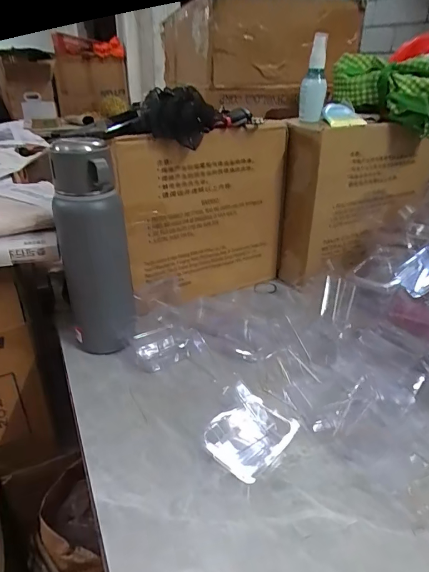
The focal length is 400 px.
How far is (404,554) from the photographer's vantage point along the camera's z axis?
326 mm

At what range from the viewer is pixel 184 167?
23.09 inches

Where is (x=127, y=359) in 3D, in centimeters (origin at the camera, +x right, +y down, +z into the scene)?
(-12.2, 10.3, 55.8)

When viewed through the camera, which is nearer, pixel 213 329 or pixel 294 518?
pixel 294 518

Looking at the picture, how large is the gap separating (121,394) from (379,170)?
543 mm

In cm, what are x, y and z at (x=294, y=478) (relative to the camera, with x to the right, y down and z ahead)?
(7.7, 18.8, 38.5)

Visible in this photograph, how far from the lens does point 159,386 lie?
50.4 centimetres

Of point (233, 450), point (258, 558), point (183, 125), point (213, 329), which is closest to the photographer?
point (258, 558)

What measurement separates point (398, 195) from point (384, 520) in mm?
563

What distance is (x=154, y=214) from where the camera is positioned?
0.60m

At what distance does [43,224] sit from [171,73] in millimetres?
916

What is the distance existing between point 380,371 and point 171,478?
28.0cm

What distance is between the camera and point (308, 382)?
49.4cm

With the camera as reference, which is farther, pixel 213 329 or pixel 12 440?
pixel 12 440

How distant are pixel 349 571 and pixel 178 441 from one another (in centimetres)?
19.2

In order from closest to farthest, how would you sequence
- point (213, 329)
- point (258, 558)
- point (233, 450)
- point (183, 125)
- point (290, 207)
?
point (258, 558) → point (233, 450) → point (183, 125) → point (213, 329) → point (290, 207)

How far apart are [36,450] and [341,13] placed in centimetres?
101.8

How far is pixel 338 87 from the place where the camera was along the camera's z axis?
687 mm

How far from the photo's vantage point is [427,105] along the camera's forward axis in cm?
59.6

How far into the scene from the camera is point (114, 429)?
1.453 ft

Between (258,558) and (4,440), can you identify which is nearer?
(258,558)

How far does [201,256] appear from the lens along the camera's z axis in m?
0.67

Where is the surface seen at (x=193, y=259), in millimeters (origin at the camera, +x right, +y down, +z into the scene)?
(-35, -45, 660)
